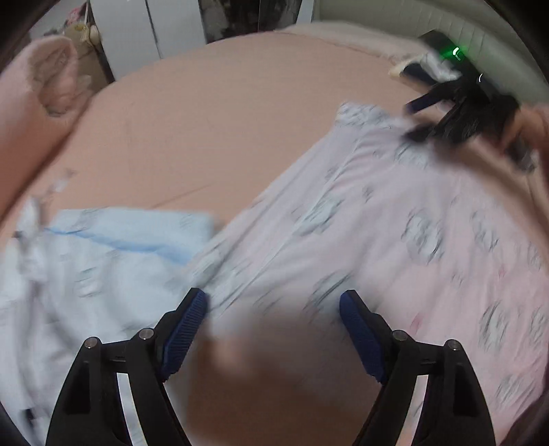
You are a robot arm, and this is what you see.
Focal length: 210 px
how much behind the bed at (223, 120) is pixel (262, 87)
No need to be exact.
Approximately 4 cm

Is it more than 26 cm from the camera to pixel (409, 176)? True or false?
False

Check whether the distance from the camera to pixel (223, 162) is below 10 cm. True or false?
False

What's the range from the camera to pixel (259, 98)? No need to be exact.
Approximately 20 cm

how much further is pixel (311, 84) than pixel (371, 229) from the cam
No need to be exact.
Approximately 10 cm

